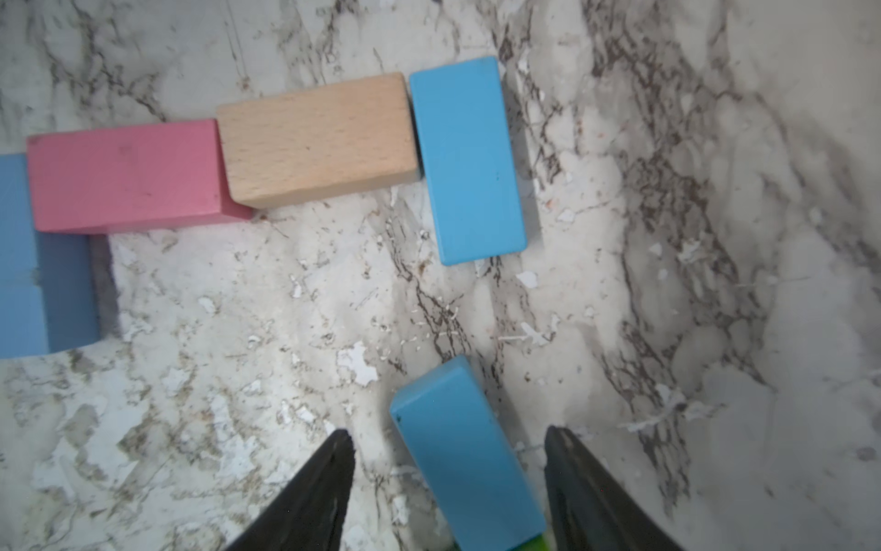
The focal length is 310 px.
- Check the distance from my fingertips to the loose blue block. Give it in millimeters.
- 8 mm
